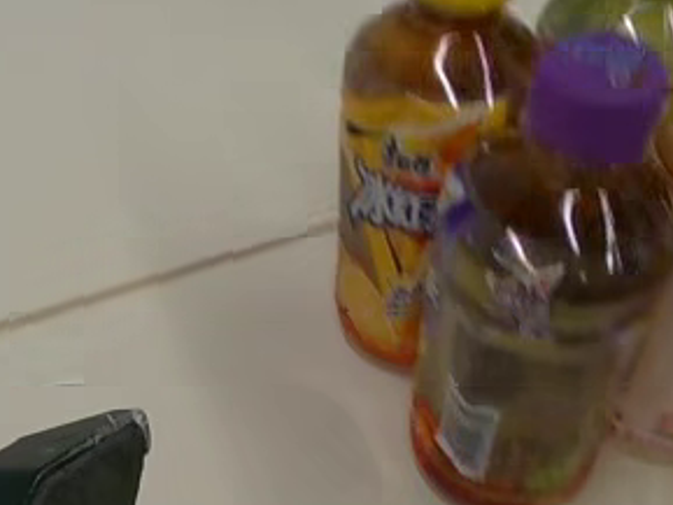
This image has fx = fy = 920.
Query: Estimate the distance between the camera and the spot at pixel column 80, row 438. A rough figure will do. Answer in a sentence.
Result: The depth is 3 in.
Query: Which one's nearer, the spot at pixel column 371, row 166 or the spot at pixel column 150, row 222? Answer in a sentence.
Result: The closer one is the spot at pixel column 371, row 166.
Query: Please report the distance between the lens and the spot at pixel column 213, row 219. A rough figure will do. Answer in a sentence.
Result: It's roughly 15 in from the lens.
